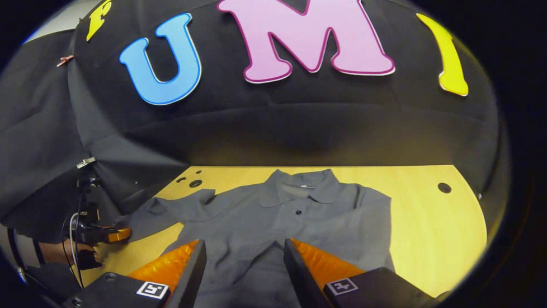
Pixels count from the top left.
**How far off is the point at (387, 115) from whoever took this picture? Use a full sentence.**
Seen from the camera, the point at (387, 115) lies at a depth of 15.1 inches.

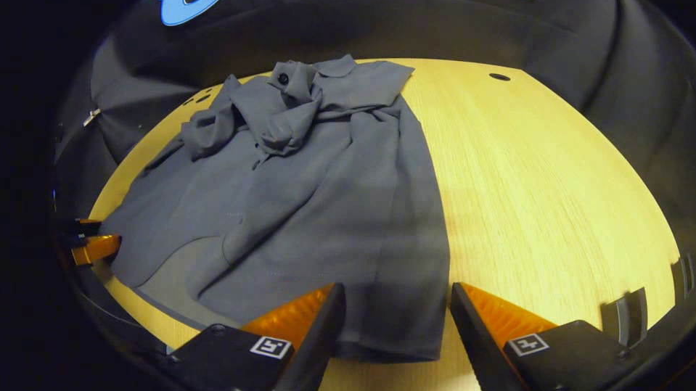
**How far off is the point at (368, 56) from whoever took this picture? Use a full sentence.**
Seen from the camera, the point at (368, 56) lies at a depth of 20.7 inches.

